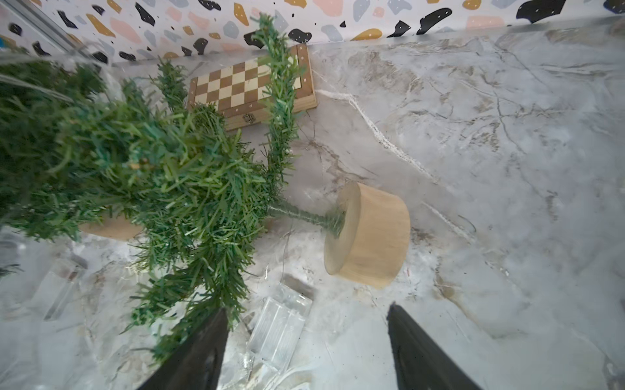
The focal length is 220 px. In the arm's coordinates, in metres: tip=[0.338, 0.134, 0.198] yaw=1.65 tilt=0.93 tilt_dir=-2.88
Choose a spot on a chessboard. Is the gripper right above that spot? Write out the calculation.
Chessboard: pixel (243, 84)
Where the gripper would land: (345, 310)
Offset right in the picture ≈ -0.156 m
Offset up in the picture ≈ 0.341 m
Picture right, in the arm's axes = (cos(yaw), sin(yaw)) = (cos(1.65), sin(1.65)) = (-0.079, 0.997)
Picture up, in the arm's axes = (-sin(yaw), cos(yaw)) = (-0.997, -0.079)
Move = offset right × picture right + offset up × picture up = -0.156 × (-0.079, 0.997) + 0.341 × (-0.997, -0.079) = (-0.328, -0.182) m
Goal = tip + move = (0.338, 0.134) + (-0.328, -0.182) = (0.010, -0.048) m
Length of the move = √((-0.328)² + (-0.182)²) = 0.375 m
Lined up (within 0.02 m)? 0.375 ≥ 0.02, so no
